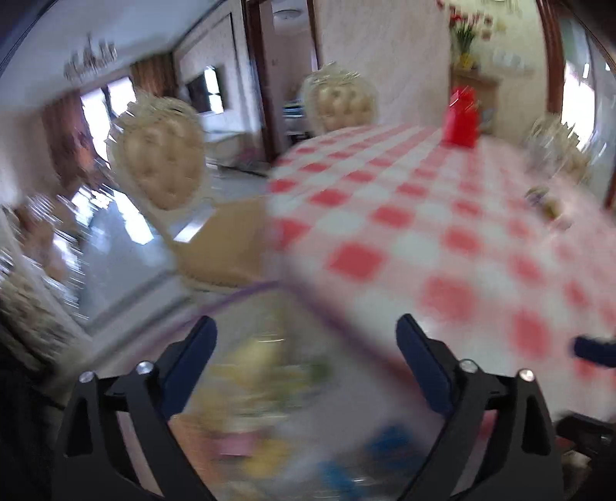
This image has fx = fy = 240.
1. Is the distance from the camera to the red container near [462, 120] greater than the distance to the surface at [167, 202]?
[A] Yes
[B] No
[B]
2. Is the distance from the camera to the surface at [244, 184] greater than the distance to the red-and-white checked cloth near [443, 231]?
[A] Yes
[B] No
[A]
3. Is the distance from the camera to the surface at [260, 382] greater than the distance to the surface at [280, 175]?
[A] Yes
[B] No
[B]
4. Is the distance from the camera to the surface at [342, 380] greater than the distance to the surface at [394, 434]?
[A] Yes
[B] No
[A]
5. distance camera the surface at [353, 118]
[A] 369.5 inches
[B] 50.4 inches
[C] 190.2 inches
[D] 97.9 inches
[B]
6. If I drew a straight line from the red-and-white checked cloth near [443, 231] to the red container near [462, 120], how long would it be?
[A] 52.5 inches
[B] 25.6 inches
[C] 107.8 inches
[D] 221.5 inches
[B]
